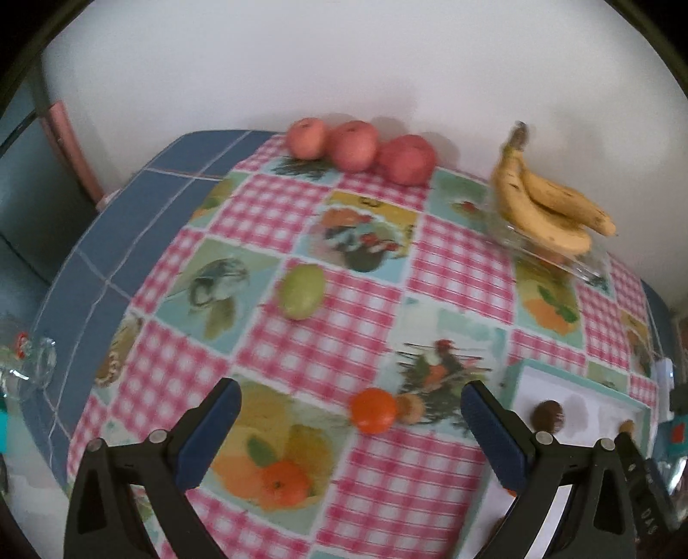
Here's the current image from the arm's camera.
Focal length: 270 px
Answer this for the image: the point at 343,89 closer to the camera than the point at 136,304? no
Report the depth value at the point at 468,198. Use centimeters. No need to be exact. 33cm
which is deeper the point at 291,302 or the point at 389,213 the point at 389,213
Measure how far the point at 136,304 and the point at 335,292 are from each other. Use centimeters. No need to be exact. 24cm
What's the depth of the point at 335,292 in this frame in centimeters? No need to be exact. 25cm
What's the camera's distance to the point at 512,181 in centimeters? No need to be exact. 22cm
What's the distance between the point at 512,181 and the point at 343,89 in centimeters? No need to be exact. 29cm
